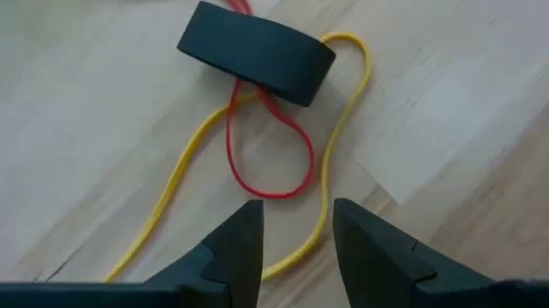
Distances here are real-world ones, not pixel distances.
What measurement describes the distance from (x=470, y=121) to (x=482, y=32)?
34mm

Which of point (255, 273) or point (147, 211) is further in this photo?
point (147, 211)

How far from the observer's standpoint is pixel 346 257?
0.302ft

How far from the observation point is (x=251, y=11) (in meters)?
0.13

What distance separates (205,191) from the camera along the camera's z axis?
0.429ft

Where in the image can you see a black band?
(256, 50)

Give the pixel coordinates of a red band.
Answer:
(308, 158)

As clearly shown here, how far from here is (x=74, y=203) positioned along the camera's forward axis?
13.5cm

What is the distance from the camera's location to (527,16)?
4.97 inches

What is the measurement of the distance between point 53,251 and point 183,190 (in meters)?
0.06

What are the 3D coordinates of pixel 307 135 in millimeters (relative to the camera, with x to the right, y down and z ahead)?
(12, -7, 129)

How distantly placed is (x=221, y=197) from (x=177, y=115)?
0.120 feet

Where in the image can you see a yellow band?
[326, 177]

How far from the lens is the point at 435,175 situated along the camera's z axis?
0.12 meters

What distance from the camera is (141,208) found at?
0.13 meters

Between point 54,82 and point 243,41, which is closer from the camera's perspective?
point 243,41

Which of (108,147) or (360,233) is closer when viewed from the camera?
(360,233)

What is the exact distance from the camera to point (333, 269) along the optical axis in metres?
0.12

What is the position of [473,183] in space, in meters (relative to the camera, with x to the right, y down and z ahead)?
(0.072, 0.011, 0.124)

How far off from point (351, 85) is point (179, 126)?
0.224 feet
